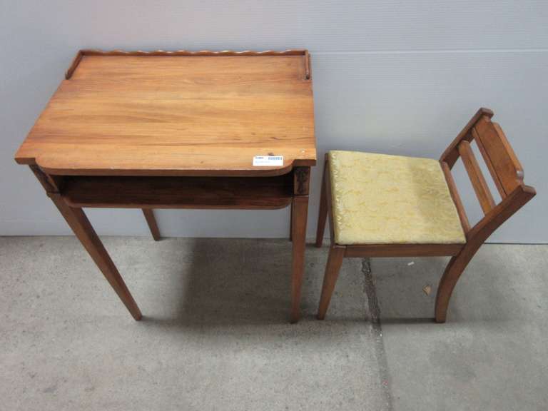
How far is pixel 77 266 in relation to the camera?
170 cm

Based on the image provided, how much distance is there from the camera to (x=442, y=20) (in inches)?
42.5

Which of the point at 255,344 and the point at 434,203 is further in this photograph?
the point at 255,344

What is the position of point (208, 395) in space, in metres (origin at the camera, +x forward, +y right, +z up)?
(1.35, -0.22, -0.63)

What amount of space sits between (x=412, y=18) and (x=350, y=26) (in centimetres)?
16

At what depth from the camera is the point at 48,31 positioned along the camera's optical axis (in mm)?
1120

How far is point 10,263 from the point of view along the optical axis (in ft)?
5.63

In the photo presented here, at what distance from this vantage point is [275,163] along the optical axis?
0.88 metres

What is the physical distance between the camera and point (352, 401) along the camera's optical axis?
133 centimetres

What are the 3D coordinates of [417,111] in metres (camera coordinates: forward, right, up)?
(1.29, 0.46, 0.30)

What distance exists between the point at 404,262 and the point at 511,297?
16.6 inches

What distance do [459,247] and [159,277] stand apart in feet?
3.72

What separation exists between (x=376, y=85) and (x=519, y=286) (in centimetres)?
104

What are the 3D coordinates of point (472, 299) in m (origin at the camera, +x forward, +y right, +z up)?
(1.58, 0.77, -0.37)

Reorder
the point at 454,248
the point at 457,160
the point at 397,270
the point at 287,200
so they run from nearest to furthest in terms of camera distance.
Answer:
the point at 287,200
the point at 454,248
the point at 457,160
the point at 397,270

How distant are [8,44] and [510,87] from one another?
1.47 meters

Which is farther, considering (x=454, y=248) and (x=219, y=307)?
(x=219, y=307)

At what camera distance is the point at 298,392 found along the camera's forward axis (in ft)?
4.43

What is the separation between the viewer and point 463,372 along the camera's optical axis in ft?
4.56

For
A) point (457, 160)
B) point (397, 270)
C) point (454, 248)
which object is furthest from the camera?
point (397, 270)

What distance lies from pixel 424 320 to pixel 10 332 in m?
1.54

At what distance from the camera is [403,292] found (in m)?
1.60

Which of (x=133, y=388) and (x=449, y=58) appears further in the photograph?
(x=133, y=388)
